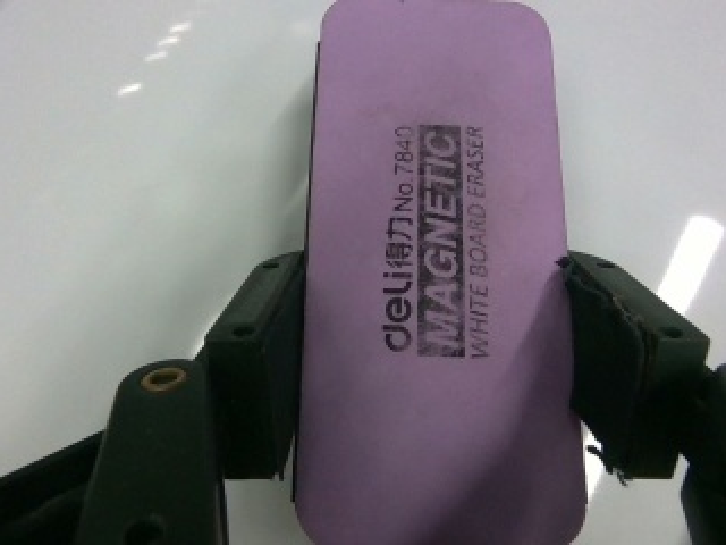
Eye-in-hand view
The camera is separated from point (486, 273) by 8.1 cm.
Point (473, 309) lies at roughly 8.0 cm from the camera.
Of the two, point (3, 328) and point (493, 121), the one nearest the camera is point (493, 121).
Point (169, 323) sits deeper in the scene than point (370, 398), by 4.6 cm.
